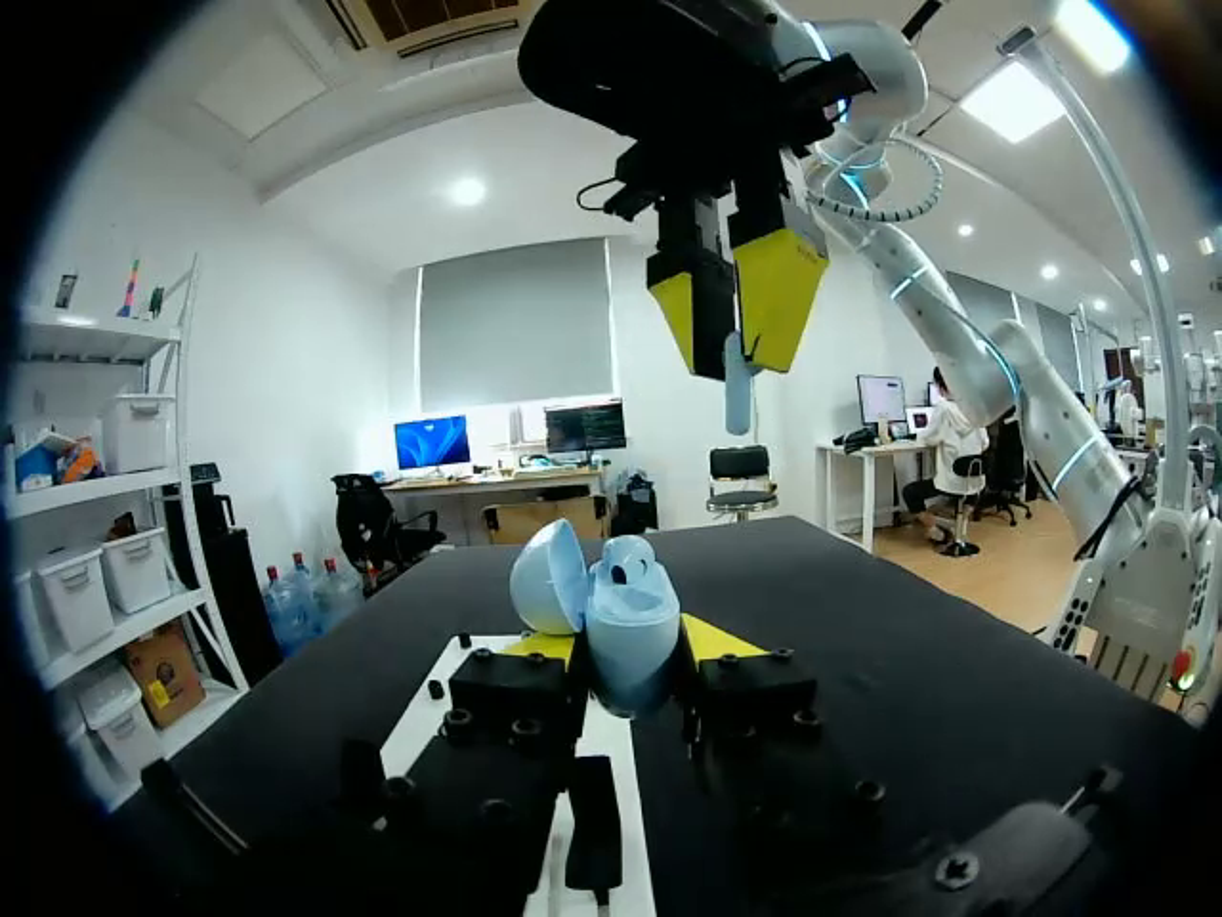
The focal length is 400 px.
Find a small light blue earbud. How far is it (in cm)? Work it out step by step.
Position in the image: (739, 392)
Edge pixels: (739, 331), (739, 436)
Size in the image = 436 - 331 = 105 px
Real size ~ 3.1 cm
Distance = focal length * real size / size in the image = 400 * 3.1 / 105 = 11.8 cm
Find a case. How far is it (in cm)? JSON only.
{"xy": [631, 619], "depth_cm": 8.8}
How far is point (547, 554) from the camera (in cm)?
9.8
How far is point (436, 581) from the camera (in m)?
0.51
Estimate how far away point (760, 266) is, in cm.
9.7
